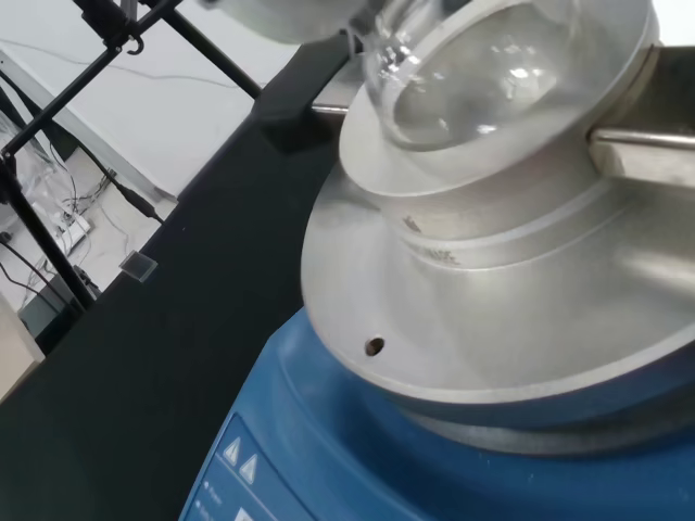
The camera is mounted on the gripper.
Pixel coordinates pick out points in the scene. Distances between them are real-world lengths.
- Please determine how far apart the spot at (189, 114) and the spot at (547, 101) are.
- 220.1 centimetres
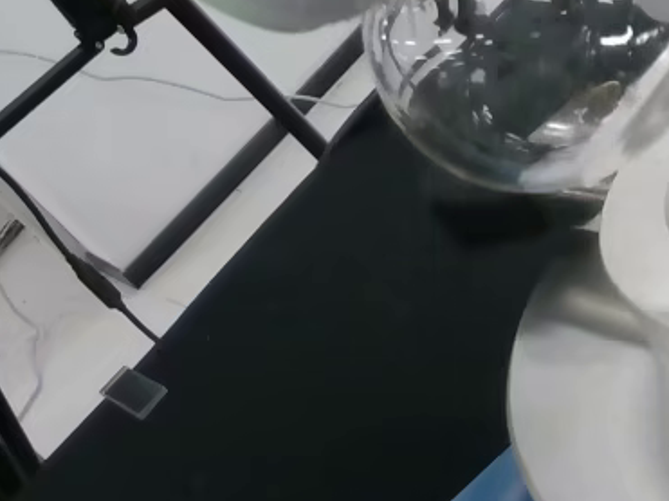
- Please determine how far apart the spot at (321, 92) and the spot at (431, 240) are.
- 200.3 centimetres
